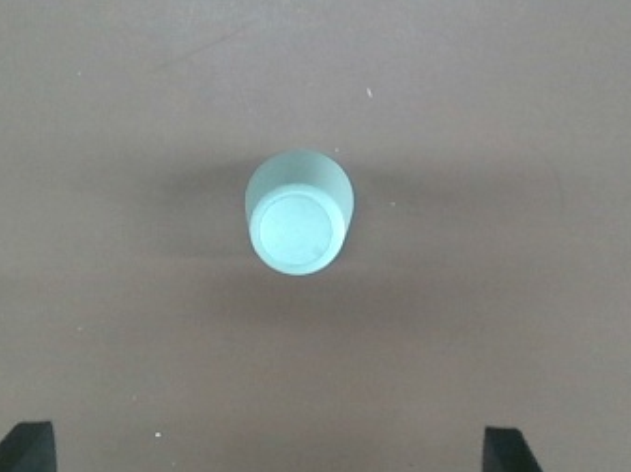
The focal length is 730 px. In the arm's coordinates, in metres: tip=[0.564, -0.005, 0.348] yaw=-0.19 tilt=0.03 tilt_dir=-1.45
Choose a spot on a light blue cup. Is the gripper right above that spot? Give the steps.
Light blue cup: pixel (296, 195)
Spot straight below the gripper: (297, 216)
Offset right in the picture ≈ 0.000 m
Offset up in the picture ≈ 0.012 m
Picture right, in the arm's axes = (cos(yaw), sin(yaw)) = (cos(-0.19), sin(-0.19)) = (0.982, -0.189)
Picture up, in the arm's axes = (-sin(yaw), cos(yaw)) = (0.189, 0.982)
Move = offset right × picture right + offset up × picture up = 0.000 × (0.982, -0.189) + 0.012 × (0.189, 0.982) = (0.002, 0.012) m
New position = tip + move = (0.564, -0.005) + (0.002, 0.012) = (0.566, 0.007) m
Length of the move = √(0.002² + 0.012²) = 0.012 m
Lined up (within 0.02 m)? 0.012 < 0.02, so yes
